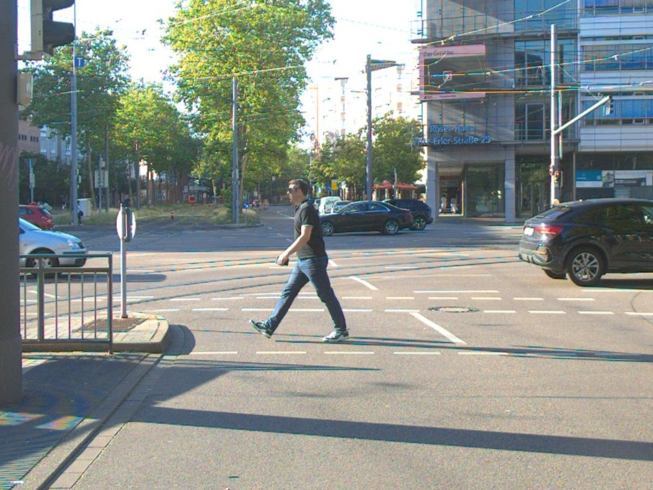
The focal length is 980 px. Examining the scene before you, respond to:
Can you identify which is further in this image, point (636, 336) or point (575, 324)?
point (575, 324)

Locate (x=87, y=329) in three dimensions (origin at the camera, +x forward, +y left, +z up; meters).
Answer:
(10.94, 2.66, -0.89)

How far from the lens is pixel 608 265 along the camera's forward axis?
59.3 ft

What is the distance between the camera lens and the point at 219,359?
9703 mm

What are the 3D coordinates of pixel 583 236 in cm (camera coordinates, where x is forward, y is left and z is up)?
(1796, -473, 14)

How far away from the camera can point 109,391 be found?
8019mm

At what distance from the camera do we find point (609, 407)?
7.48m

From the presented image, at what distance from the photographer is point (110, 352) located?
32.7 ft

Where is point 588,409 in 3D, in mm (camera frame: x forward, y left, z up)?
(7359, -1963, -1177)

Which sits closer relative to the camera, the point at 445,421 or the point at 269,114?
the point at 445,421

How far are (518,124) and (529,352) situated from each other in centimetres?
5536

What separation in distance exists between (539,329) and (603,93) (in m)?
51.0

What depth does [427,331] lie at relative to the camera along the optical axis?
11.8 metres

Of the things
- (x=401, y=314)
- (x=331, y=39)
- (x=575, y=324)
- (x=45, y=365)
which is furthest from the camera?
(x=331, y=39)

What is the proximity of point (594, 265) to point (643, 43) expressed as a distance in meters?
45.4

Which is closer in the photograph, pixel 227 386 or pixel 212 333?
pixel 227 386

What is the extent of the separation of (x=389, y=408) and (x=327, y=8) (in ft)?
223

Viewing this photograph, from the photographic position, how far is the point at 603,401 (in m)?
7.75

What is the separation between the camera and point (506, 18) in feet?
204

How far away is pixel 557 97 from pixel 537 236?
42177 mm

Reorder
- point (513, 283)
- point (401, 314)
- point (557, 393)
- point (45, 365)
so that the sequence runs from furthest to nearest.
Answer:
point (513, 283), point (401, 314), point (45, 365), point (557, 393)

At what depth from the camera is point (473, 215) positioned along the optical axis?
7258 centimetres

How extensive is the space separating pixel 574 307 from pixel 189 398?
27.1 feet
